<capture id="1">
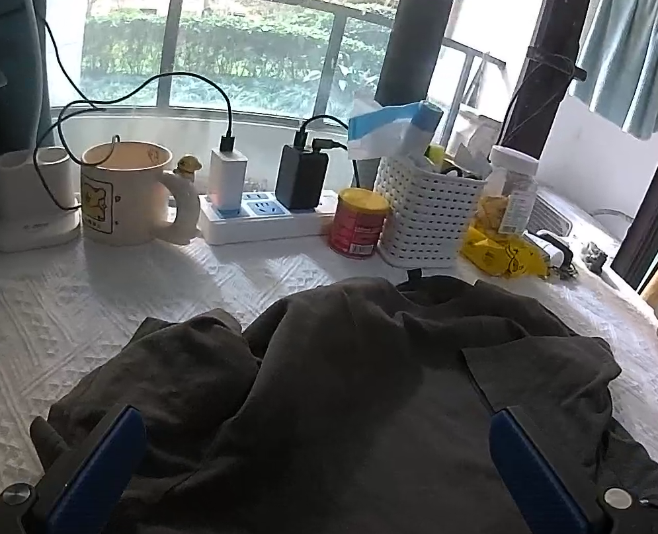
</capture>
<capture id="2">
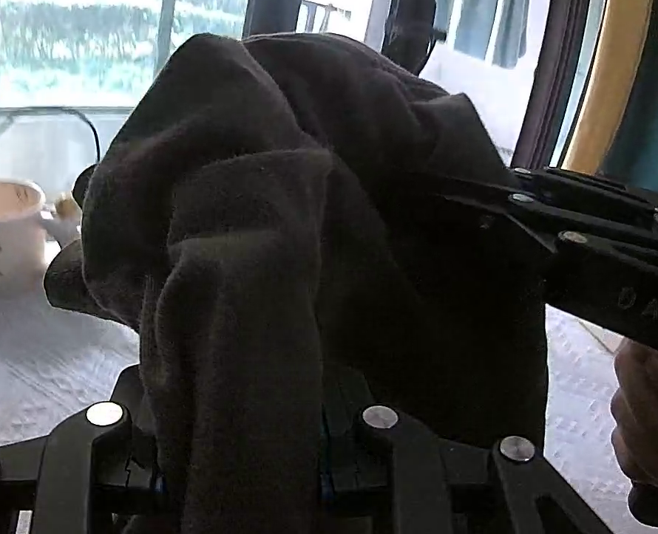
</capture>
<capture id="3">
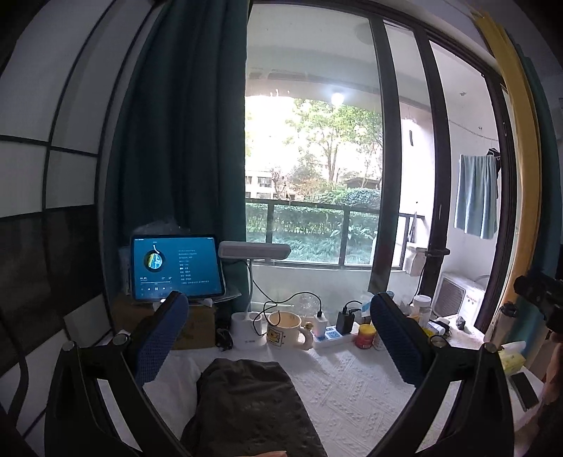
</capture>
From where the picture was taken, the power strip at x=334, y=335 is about 56 cm away.
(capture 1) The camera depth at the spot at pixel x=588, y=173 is 213 cm.
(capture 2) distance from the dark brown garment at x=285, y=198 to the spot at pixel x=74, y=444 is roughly 6 cm
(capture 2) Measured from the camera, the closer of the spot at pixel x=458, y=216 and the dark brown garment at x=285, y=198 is the dark brown garment at x=285, y=198.
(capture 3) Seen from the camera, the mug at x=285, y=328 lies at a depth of 51 cm.
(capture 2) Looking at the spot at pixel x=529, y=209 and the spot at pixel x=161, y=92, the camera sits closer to the spot at pixel x=161, y=92.
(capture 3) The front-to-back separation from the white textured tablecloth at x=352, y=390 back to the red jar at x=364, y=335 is 15 cm.
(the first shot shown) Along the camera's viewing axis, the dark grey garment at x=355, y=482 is 21 cm out.
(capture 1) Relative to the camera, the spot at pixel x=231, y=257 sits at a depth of 39 cm.
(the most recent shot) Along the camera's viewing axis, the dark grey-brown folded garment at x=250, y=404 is 31 cm out.
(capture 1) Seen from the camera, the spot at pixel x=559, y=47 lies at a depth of 48 cm.
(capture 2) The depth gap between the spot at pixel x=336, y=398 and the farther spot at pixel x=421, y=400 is 4 cm.
